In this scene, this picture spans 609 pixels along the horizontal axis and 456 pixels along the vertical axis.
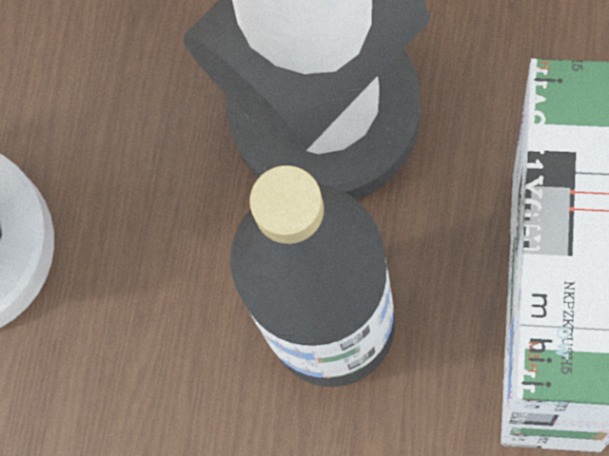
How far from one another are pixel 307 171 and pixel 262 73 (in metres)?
0.160

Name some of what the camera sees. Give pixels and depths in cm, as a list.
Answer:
- bottle [314, 277]: 76.7 cm

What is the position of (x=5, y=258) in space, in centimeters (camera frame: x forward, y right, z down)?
(98.3, -17.8, 1.8)

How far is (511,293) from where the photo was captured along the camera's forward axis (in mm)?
920

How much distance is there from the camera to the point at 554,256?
77.3 cm

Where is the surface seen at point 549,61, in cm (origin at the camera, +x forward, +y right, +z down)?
(79.5, 11.8, -8.0)

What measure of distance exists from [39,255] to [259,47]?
239 millimetres

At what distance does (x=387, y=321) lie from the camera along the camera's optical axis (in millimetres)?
913

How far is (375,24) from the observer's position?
844 millimetres

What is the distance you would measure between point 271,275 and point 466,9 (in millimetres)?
326

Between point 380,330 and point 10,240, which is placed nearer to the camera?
point 380,330

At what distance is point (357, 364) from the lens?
0.928 m

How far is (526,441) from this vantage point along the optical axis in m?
0.936

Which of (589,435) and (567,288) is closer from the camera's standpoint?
(567,288)

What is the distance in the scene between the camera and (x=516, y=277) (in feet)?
2.803

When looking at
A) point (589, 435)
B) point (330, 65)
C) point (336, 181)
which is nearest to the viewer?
point (330, 65)

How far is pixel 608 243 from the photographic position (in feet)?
2.534
